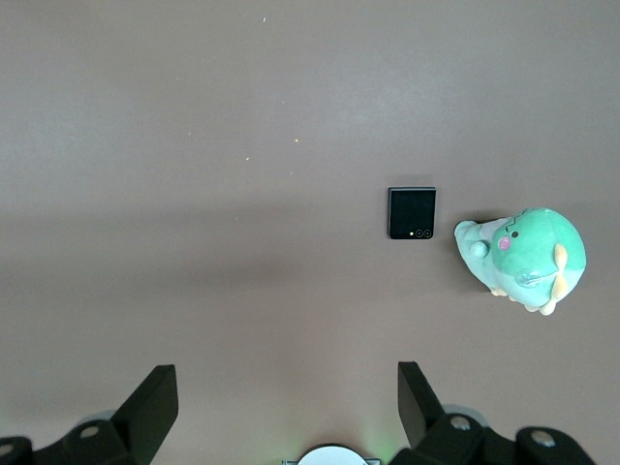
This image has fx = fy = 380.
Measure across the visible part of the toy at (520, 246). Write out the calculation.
Real span ≈ 13.6 cm
Edges: (494, 221), (567, 293)
Span in pixels = √((567 − 494)² + (293 − 221)²) = 103 px
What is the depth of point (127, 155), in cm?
59.7
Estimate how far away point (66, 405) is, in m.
0.710
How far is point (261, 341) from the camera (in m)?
0.666
